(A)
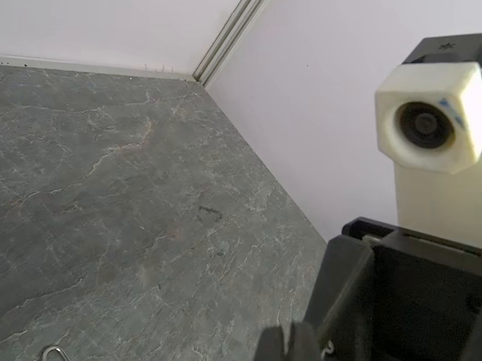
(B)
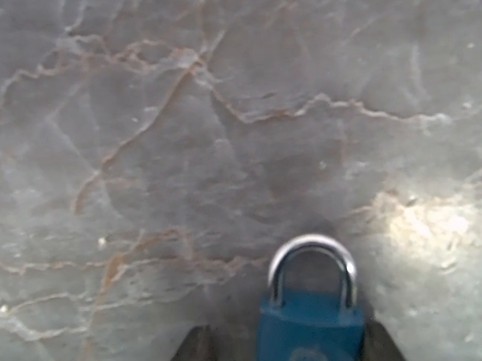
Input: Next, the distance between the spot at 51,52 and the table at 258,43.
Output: 4.6 cm
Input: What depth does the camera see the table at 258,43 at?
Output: 7.8 cm
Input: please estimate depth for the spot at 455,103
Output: 7.7 cm
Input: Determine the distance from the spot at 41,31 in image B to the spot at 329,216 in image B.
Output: 7.7 cm
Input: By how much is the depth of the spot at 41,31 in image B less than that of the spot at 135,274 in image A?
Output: 35.4 cm
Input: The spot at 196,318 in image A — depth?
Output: 44.6 cm
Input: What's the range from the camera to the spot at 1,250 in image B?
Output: 10.3 cm
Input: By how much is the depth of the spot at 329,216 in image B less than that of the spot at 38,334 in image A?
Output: 25.8 cm
